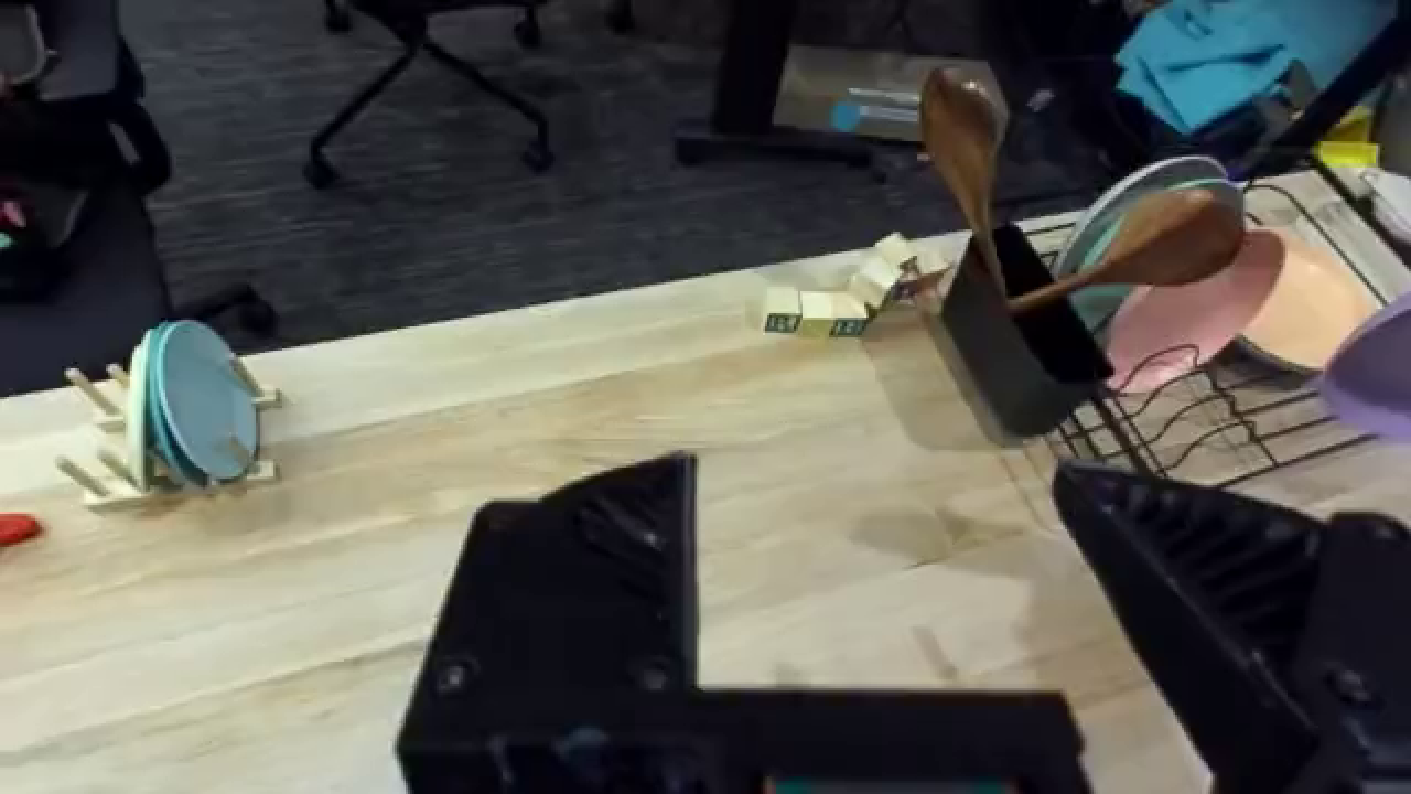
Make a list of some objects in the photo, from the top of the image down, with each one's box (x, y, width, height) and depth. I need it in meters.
- blue cloth: [1116, 0, 280, 135], 1.965 m
- office chair: [0, 46, 278, 351], 1.211 m
- wooden spoon: [919, 68, 86, 225], 0.592 m
- blue plate: [1069, 179, 174, 163], 0.697 m
- black wire dish rack: [1045, 183, 342, 304], 0.753 m
- wooden spoon: [1010, 187, 233, 126], 0.542 m
- black utensil holder: [941, 225, 172, 214], 0.613 m
- pink bowl: [1107, 229, 176, 164], 0.727 m
- wooden block: [873, 232, 44, 37], 0.729 m
- wooden block: [893, 254, 59, 46], 0.763 m
- wooden block: [847, 256, 55, 55], 0.712 m
- wooden block: [758, 287, 45, 46], 0.721 m
- wooden block: [796, 291, 37, 46], 0.726 m
- wooden block: [829, 291, 42, 46], 0.729 m
- blue plate: [152, 320, 106, 161], 0.565 m
- blue plate: [146, 322, 61, 163], 0.544 m

